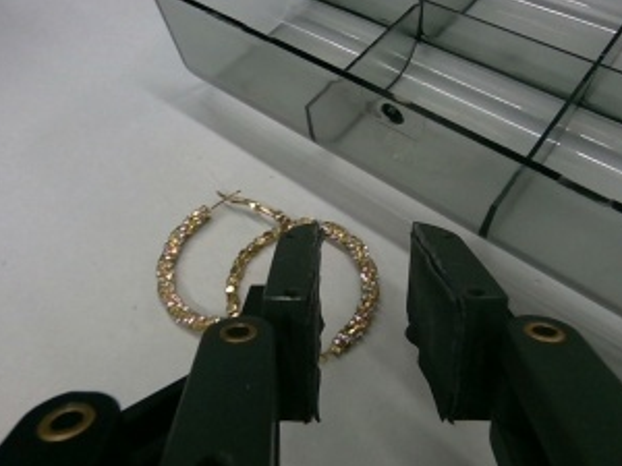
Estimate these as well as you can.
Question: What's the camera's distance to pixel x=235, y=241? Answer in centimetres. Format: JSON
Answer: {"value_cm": 13.9}

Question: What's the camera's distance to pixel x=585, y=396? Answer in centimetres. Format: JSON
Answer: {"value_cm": 5.3}

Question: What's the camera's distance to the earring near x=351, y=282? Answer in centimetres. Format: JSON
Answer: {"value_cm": 12.7}

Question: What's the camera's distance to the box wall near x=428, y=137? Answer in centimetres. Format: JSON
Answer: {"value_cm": 10.2}

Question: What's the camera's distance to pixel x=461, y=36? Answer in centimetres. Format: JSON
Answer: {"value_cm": 15.1}

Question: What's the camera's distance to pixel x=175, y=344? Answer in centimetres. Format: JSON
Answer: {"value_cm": 12.4}

